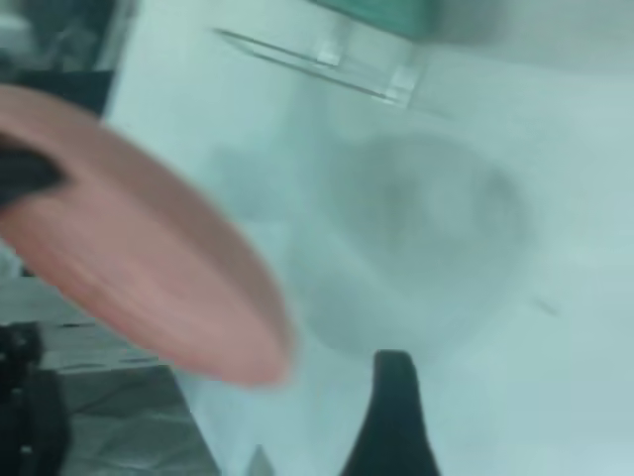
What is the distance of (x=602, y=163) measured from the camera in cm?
26.7

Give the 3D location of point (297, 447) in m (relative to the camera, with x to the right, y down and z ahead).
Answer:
(-0.010, 0.146, 0.432)

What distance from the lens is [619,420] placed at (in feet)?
0.833

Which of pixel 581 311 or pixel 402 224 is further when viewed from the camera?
pixel 402 224

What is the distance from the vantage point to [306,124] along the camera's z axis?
1.459 feet

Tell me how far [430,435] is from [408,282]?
0.086 meters

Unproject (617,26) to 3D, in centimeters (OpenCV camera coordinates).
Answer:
(13.5, -9.6, 26.7)

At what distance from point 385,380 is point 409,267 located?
25.1cm

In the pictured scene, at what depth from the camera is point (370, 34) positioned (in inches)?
15.54

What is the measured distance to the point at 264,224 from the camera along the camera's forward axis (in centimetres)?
48.4

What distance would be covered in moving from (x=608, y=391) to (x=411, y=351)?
11.4 centimetres

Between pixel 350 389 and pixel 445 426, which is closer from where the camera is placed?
pixel 445 426

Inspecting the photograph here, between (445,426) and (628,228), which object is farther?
(445,426)

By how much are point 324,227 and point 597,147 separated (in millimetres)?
195

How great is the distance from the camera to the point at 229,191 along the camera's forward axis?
1.745ft

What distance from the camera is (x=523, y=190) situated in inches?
11.71

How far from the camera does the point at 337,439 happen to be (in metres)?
0.397

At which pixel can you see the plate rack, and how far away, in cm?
(327, 61), 42.9 cm
